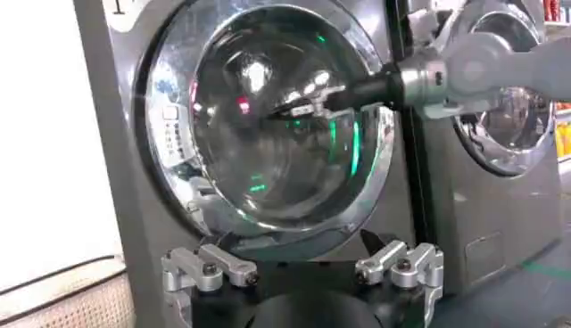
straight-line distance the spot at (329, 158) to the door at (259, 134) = 16.3 centimetres
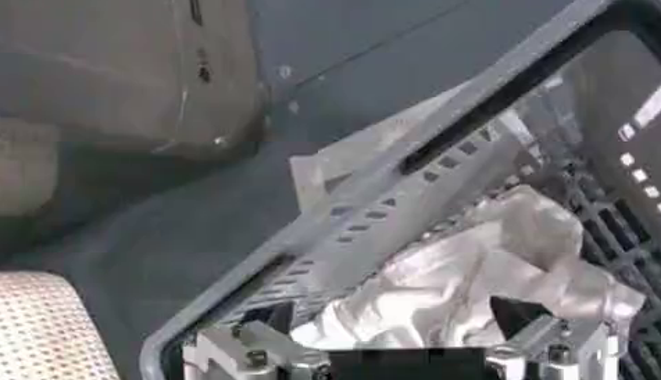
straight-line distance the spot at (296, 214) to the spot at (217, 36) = 21.8 centimetres
